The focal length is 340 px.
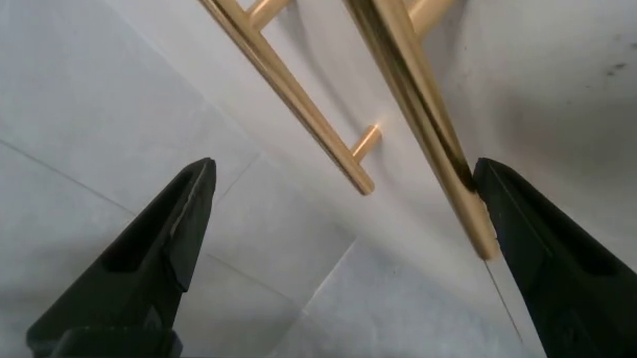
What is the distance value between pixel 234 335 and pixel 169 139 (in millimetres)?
457

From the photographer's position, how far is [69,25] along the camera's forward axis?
0.394m

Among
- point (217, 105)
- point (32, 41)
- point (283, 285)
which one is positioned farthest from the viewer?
point (283, 285)

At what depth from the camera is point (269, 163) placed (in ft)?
2.054

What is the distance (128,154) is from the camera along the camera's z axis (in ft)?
1.591

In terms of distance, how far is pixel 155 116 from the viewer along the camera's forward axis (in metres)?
0.483

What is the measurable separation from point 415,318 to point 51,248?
24.67 inches

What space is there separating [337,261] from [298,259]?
0.120 metres

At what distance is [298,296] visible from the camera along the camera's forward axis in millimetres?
804

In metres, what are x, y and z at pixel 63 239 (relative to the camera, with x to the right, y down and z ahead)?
(-0.356, 0.084, 0.477)

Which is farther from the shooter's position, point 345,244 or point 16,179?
point 345,244

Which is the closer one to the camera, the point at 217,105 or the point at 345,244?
the point at 217,105

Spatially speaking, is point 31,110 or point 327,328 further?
point 327,328

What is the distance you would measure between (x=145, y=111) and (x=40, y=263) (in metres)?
0.257

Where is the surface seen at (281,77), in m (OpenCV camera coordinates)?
(-0.016, -0.043, 0.144)

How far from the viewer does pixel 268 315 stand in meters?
0.772

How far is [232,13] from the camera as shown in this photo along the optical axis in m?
0.127

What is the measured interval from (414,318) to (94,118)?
2.122ft

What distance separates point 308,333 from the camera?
2.614 feet

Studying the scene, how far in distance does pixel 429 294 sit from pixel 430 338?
0.273 feet

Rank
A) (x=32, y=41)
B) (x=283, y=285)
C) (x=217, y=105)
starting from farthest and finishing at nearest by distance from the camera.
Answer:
(x=283, y=285) → (x=217, y=105) → (x=32, y=41)

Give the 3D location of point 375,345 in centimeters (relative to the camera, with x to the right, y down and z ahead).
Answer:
(11.6, 34.1, 69.7)

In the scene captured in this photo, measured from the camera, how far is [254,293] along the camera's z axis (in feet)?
2.382
